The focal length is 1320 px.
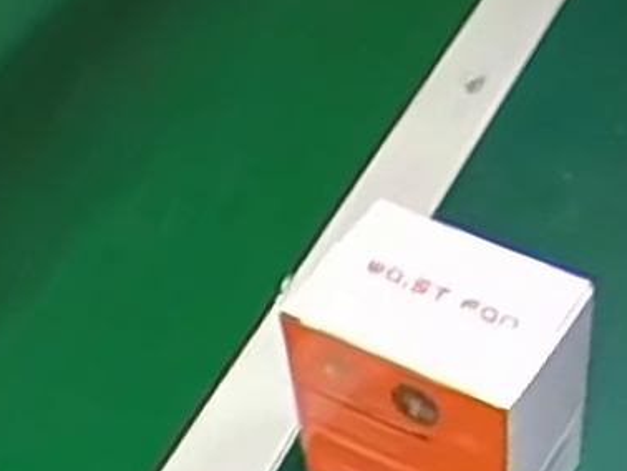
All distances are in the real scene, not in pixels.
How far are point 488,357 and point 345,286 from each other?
0.186 feet

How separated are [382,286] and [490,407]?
0.063 metres

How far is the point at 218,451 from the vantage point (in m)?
0.529

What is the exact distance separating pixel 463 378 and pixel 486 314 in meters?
0.028

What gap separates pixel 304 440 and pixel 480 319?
0.319ft

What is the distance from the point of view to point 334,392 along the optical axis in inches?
17.61

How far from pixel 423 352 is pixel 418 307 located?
0.067 ft

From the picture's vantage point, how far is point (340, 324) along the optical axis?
1.409 ft

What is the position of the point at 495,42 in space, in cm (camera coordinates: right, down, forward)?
(16.6, -17.6, 120.8)

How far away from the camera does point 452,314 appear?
1.404ft

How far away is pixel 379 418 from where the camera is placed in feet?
1.449

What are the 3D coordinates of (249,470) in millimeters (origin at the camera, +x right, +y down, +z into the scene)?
(-24, 90, 506)

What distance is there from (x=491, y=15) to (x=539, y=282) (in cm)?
76.9

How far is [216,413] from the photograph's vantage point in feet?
1.800

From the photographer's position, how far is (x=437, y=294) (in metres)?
0.435

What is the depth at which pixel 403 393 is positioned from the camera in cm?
42.3

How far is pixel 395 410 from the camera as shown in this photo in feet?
1.418

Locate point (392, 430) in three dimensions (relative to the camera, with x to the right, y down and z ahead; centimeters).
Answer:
(2.6, 6.5, 44.0)
